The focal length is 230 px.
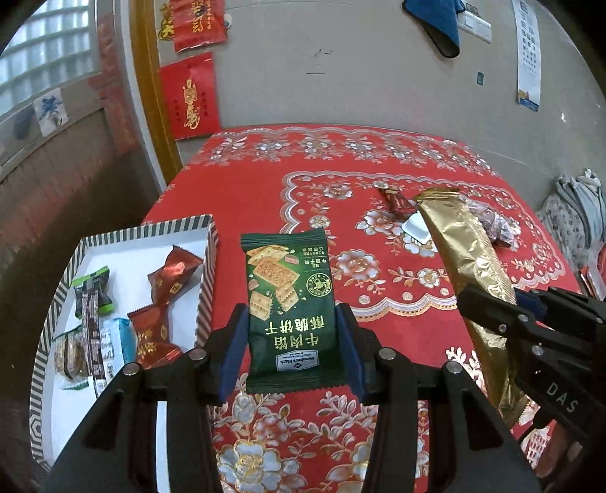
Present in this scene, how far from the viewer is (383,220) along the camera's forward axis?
0.31m

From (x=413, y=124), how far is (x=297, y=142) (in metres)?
0.42

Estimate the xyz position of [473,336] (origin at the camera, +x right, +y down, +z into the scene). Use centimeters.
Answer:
(11.9, 5.7, 11.0)

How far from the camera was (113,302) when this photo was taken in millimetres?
217

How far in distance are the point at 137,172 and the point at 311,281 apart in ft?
2.21

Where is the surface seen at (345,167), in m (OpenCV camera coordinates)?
(0.103, -0.153, 0.416)

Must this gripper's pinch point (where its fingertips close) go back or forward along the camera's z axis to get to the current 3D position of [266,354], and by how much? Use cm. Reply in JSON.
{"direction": "back", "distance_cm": 2.2}

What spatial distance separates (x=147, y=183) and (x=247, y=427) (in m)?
0.72

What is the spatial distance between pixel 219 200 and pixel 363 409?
1.098 ft

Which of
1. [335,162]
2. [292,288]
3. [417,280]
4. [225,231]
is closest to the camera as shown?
[292,288]

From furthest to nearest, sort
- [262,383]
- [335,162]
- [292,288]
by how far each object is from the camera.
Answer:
[335,162] > [292,288] > [262,383]

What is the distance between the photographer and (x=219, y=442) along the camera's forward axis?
132 millimetres

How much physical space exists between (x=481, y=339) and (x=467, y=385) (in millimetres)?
78

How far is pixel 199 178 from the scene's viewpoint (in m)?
0.41

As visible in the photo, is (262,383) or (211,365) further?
(262,383)

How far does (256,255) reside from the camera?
135 mm

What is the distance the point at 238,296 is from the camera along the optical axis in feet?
0.76

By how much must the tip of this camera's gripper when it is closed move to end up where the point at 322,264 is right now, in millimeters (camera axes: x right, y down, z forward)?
(18, -26, 3)

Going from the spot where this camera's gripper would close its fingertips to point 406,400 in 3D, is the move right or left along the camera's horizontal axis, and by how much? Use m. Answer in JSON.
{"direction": "right", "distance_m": 0.035}

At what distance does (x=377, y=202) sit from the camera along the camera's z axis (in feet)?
1.11

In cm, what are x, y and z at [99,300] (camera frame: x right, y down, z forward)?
(-21.5, 5.7, 19.1)

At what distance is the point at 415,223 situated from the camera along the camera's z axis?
0.28 meters

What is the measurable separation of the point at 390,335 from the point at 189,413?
0.20 meters

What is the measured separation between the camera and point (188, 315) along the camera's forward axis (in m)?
0.21

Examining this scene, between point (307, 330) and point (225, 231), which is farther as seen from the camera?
point (225, 231)

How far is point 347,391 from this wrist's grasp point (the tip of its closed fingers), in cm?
10.0

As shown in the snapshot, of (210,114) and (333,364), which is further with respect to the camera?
(210,114)
